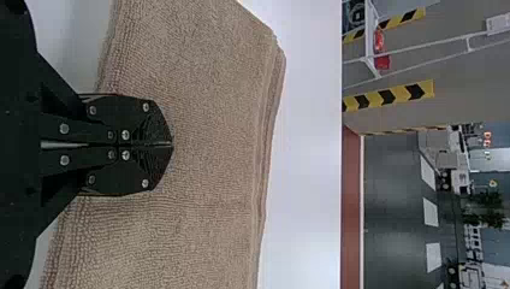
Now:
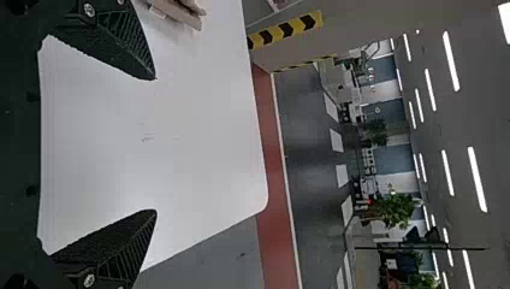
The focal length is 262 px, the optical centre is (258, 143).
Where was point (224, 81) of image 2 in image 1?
[300, 262]
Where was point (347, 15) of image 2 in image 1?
[469, 88]
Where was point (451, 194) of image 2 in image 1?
out of view
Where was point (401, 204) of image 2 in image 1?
out of view
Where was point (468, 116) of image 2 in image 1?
out of view
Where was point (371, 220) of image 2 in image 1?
out of view
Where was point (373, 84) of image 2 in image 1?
[488, 150]
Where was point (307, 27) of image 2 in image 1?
[413, 96]
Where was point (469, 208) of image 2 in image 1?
out of view
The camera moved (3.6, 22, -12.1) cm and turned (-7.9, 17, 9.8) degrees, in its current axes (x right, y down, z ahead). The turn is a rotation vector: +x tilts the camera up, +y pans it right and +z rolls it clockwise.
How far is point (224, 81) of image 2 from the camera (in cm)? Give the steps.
Match in image 1: (300, 262)
Lens distortion: small
Without the rotation = (300, 262) rotated by (7.9, -17, -9.8) degrees = (237, 218)
Parallax in y = 218 - 81 = 137 px
Pixels from centre = 218 - 143 = 75 px
Depth = (focal length * move down - pixels from centre * move ahead) / parallax = (262 * 22 - 75 * (-12.1)) / 137 = (5764 - (-907.5)) / 137 = 6671.5 / 137 = 48.7 cm
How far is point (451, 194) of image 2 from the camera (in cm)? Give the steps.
Match in image 1: out of view, so can't triangulate
Depth: about 708.4 cm
